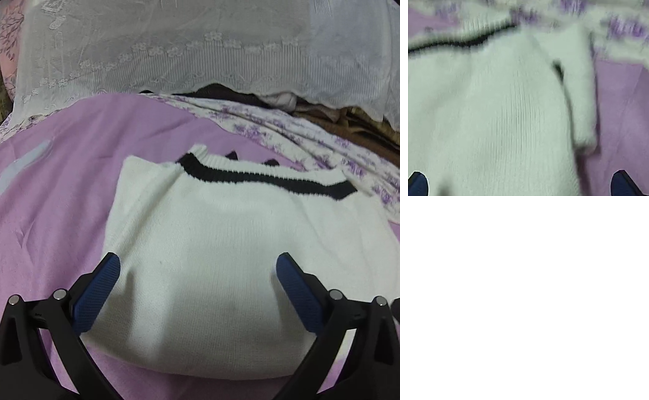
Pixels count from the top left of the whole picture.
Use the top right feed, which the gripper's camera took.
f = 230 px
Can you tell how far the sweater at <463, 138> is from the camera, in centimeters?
14.8 centimeters
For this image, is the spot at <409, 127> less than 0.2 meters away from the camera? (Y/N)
Y
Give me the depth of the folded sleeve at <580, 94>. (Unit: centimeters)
17.2 centimeters
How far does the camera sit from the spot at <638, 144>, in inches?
5.4 inches
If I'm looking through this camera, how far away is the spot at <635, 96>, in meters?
0.171 meters
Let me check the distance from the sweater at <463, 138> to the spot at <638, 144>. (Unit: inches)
4.6 inches
